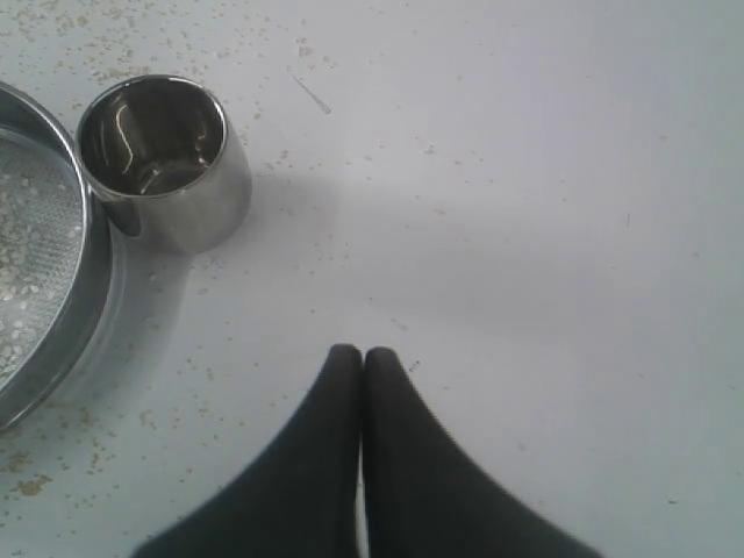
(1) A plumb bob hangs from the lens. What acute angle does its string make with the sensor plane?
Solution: 67 degrees.
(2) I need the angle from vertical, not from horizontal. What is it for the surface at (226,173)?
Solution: 3 degrees.
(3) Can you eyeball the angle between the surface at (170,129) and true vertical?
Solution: 6 degrees.
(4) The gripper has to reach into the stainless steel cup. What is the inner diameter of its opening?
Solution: 6.7 cm.
